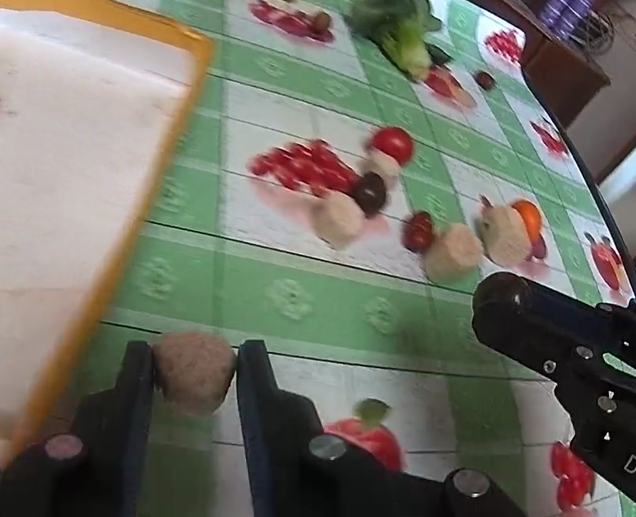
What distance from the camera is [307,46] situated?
40.5 centimetres

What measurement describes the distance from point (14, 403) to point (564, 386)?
198 millimetres

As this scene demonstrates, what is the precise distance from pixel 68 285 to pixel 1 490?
144 mm

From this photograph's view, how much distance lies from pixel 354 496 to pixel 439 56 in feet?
1.700

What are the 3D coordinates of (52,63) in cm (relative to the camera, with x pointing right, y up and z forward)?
(-16.4, 12.6, 25.1)

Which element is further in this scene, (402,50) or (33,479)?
(402,50)

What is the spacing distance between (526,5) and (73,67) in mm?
1682

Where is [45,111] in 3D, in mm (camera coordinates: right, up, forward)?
(-151, 84, 229)

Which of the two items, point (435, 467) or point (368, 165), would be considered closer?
point (435, 467)

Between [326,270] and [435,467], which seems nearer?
[435,467]

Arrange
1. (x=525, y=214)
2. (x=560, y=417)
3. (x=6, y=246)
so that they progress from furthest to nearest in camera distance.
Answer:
(x=525, y=214)
(x=560, y=417)
(x=6, y=246)

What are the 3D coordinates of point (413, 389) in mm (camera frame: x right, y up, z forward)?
(53, -69, 248)

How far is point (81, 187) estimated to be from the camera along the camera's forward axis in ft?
0.704

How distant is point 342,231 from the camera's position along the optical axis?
26.8cm

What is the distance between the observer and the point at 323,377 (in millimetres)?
225

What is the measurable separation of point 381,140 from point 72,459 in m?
0.298

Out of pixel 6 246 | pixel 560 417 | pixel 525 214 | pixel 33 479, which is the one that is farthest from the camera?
pixel 525 214

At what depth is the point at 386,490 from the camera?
0.237 ft

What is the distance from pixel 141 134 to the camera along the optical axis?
25.1 centimetres

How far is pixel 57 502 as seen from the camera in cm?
6.0

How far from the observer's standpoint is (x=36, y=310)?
172mm

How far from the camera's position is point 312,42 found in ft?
1.358

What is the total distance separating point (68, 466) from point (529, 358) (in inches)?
6.04
